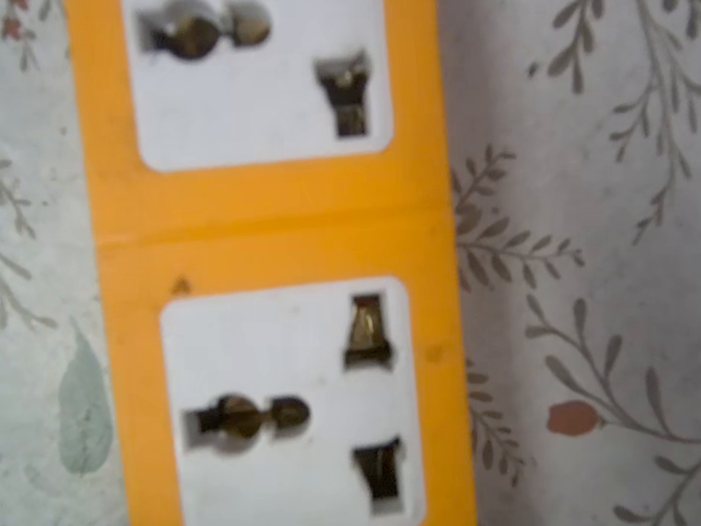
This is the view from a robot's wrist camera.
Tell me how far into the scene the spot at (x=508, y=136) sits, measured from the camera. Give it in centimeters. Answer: I'd say 10.4 centimeters.
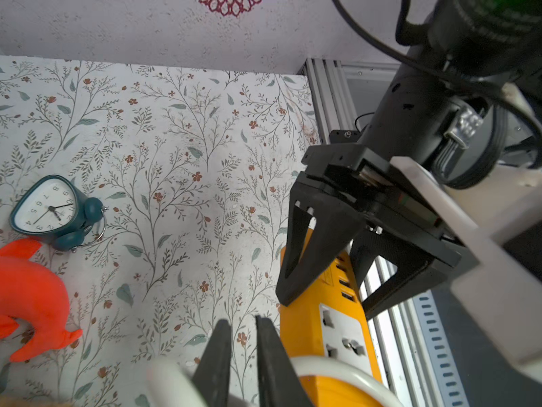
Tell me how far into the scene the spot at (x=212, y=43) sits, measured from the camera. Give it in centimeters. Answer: I'd say 51.1 centimeters.
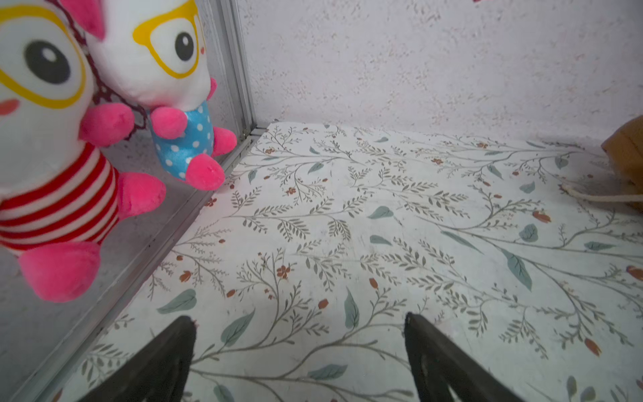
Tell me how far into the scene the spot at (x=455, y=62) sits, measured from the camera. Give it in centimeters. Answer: I'd say 33.7 centimeters.
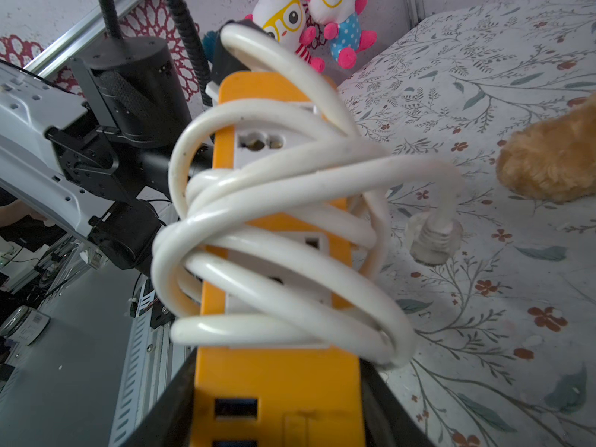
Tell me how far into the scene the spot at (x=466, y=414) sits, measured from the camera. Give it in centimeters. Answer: I'd say 17.5 centimeters.
